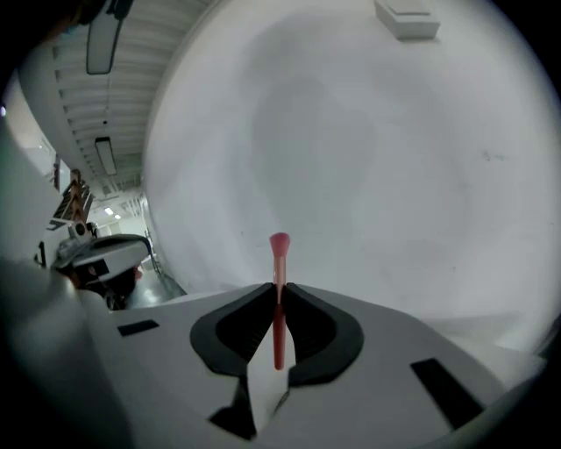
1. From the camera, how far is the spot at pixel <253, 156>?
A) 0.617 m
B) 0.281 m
B
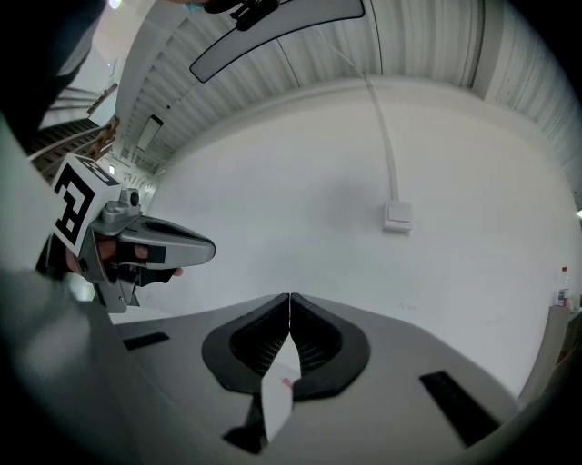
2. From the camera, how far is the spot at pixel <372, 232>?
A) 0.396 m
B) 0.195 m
A
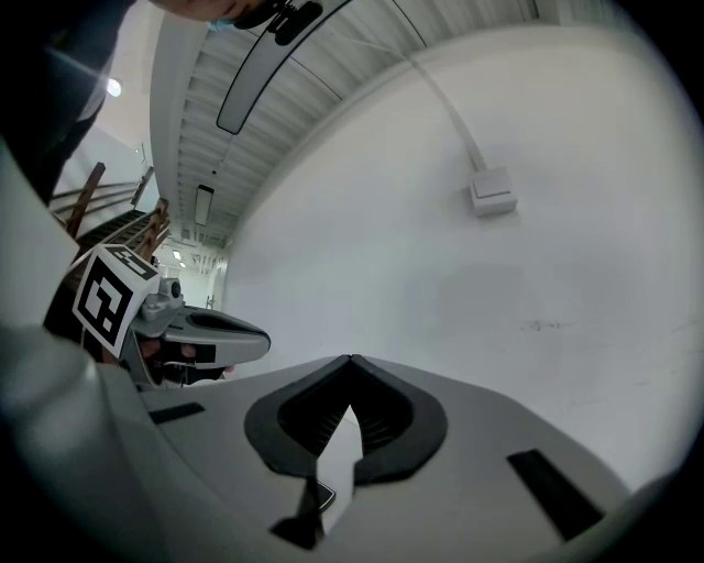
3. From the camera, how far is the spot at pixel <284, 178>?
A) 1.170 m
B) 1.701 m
A
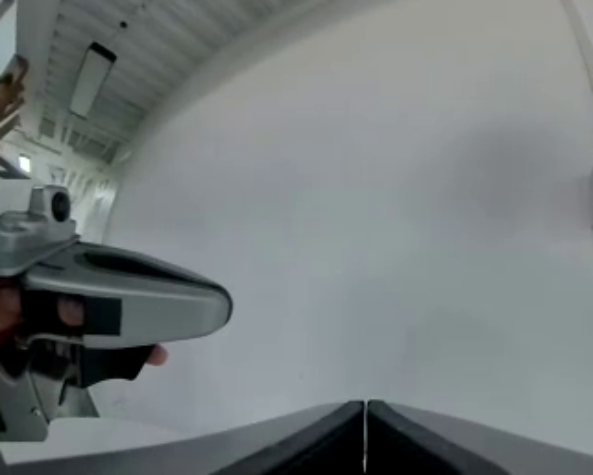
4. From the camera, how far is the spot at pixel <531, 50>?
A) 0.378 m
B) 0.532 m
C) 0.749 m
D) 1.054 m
A
